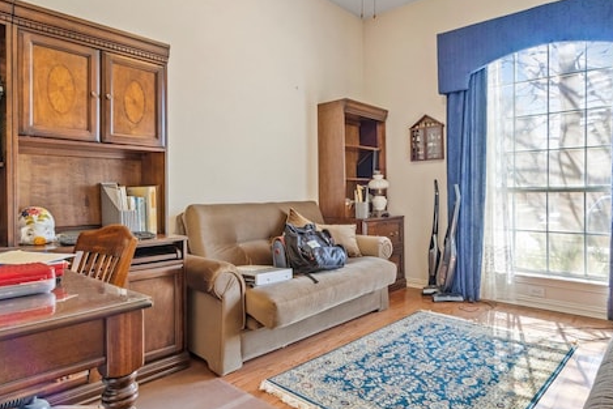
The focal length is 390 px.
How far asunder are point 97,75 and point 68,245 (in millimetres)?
981

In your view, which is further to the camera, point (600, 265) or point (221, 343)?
point (600, 265)

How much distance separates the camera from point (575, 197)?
10.7ft

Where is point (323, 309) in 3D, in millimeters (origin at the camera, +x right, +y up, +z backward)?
(127, -716, -2667)

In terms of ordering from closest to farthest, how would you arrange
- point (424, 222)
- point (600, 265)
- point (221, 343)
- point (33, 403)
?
point (33, 403) → point (221, 343) → point (600, 265) → point (424, 222)

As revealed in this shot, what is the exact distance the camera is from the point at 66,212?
8.36 feet

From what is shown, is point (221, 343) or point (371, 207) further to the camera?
point (371, 207)

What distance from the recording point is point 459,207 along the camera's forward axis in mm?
3800

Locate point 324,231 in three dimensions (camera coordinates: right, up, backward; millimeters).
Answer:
(167, -231, -3283)

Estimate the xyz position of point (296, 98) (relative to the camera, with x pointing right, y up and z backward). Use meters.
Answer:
(-0.09, 1.09, -4.00)

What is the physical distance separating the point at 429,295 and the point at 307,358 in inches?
72.7

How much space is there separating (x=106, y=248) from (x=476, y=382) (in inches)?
78.8

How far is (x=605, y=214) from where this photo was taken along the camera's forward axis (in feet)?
10.2

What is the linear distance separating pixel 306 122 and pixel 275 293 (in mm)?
2212

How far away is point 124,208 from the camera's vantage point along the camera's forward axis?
8.45ft

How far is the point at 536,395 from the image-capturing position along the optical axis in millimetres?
1920

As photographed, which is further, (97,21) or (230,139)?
(230,139)

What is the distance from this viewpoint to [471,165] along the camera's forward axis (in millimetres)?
3730

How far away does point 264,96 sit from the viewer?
370 centimetres

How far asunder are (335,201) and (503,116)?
188cm

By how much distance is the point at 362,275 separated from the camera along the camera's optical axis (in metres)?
3.00

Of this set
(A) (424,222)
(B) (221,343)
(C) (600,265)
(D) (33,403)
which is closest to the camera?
(D) (33,403)

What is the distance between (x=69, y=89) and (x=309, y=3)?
2.73 m
